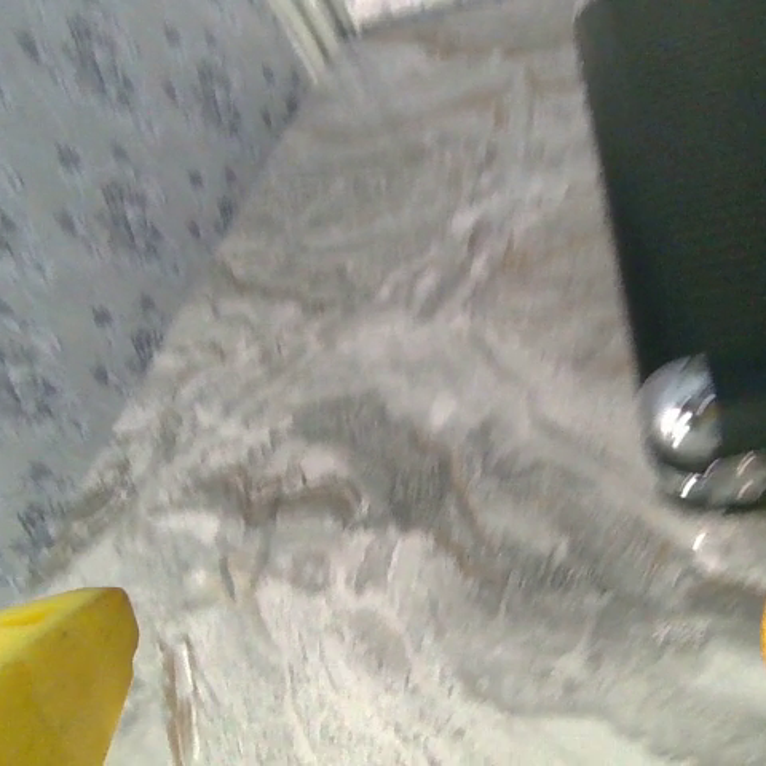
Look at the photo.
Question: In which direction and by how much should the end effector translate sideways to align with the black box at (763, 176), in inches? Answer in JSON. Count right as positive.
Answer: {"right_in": 3.2}

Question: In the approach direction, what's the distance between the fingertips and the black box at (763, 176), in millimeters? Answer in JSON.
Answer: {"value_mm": 99}

